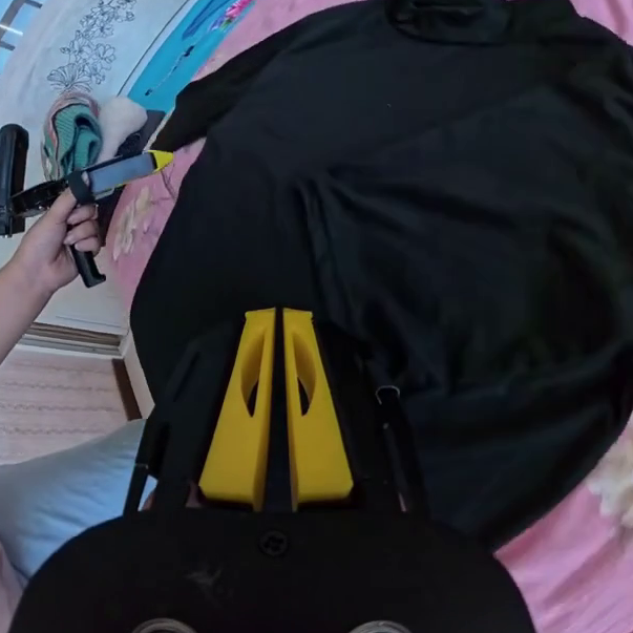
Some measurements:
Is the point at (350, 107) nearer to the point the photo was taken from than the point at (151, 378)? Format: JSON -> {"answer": true}
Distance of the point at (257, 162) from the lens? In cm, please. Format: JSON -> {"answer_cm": 26.5}
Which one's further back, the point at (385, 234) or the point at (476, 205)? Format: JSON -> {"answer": "point at (385, 234)"}
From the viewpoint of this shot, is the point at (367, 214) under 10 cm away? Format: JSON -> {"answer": false}
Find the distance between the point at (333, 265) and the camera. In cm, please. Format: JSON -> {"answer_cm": 21.3}
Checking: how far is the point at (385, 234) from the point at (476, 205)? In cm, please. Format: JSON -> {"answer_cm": 6.4}
